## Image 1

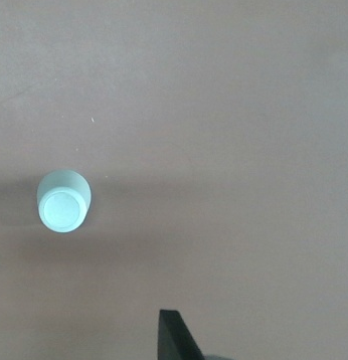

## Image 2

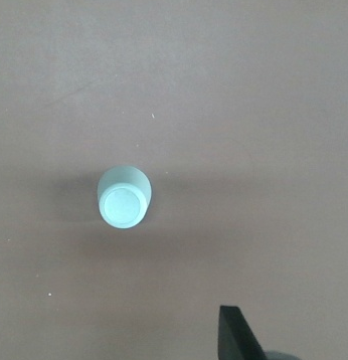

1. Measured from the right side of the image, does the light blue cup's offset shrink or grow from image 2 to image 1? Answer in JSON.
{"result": "grow"}
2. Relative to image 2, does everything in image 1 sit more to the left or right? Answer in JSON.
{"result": "left"}
